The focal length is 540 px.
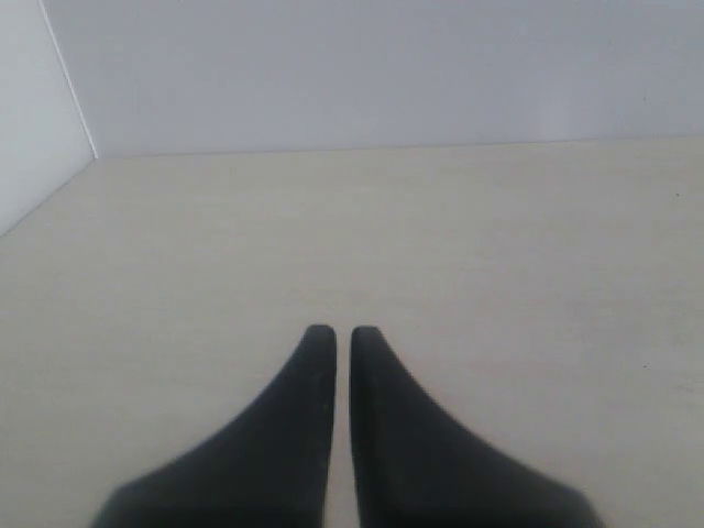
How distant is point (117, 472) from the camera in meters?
0.311

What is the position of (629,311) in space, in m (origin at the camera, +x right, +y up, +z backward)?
(0.196, -0.051, -0.383)

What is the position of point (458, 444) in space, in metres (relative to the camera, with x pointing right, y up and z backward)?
(0.014, -0.027, -0.071)

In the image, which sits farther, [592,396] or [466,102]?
[466,102]

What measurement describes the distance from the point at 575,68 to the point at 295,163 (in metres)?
0.333

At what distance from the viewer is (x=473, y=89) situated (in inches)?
24.40

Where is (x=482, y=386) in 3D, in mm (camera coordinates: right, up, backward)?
(82, -92, -338)

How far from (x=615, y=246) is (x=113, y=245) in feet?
1.497

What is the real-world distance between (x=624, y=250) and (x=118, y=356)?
40.1 cm

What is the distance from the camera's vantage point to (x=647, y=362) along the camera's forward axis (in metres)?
0.343

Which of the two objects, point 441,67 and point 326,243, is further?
point 441,67

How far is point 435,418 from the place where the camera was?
80 millimetres

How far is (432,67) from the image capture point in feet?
1.999

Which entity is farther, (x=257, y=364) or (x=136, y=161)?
(x=136, y=161)

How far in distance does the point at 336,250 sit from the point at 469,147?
0.838 ft

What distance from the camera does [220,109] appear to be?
2.183 ft

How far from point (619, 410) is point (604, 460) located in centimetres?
3.7

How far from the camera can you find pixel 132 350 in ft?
1.303

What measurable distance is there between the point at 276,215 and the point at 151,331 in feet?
0.605

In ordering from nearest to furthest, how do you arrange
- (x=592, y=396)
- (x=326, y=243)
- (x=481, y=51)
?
(x=592, y=396) < (x=326, y=243) < (x=481, y=51)

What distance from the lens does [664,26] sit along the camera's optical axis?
56.2 centimetres

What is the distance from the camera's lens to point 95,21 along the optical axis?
0.618 metres

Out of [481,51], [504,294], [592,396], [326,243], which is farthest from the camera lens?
[481,51]
